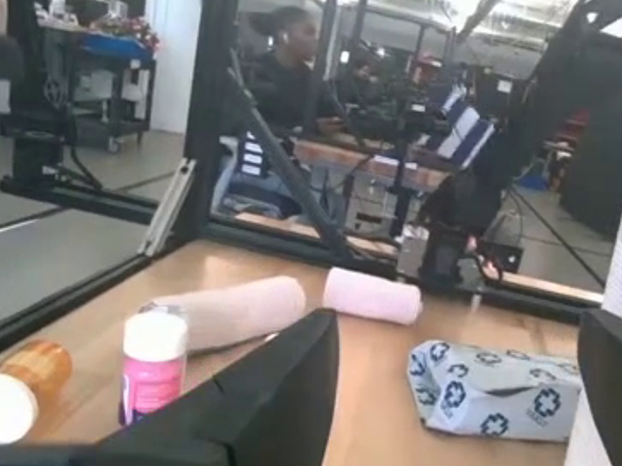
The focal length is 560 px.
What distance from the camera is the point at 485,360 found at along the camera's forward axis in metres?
0.475

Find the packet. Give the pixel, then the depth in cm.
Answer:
(497, 393), 42.1 cm

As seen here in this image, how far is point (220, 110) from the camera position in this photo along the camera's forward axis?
0.778 meters

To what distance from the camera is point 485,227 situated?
70.6cm

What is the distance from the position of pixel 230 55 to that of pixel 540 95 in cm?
40.6

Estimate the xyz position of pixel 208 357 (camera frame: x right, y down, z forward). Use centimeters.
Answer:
(-8.7, 10.8, 49.6)

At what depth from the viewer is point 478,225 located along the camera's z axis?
70.5 cm

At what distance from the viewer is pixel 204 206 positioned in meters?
0.808

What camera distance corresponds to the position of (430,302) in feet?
2.350

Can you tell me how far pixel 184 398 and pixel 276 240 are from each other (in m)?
0.734

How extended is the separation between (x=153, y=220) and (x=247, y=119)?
184 millimetres

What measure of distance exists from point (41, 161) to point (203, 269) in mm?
314

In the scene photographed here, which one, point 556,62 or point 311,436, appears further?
point 556,62

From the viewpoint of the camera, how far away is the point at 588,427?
35.3cm

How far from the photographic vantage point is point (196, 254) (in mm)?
757

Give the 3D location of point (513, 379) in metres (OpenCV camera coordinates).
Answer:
(0.169, 0.123, 0.439)

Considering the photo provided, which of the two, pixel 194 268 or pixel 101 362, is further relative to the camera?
pixel 194 268

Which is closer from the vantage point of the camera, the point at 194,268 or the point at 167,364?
the point at 167,364
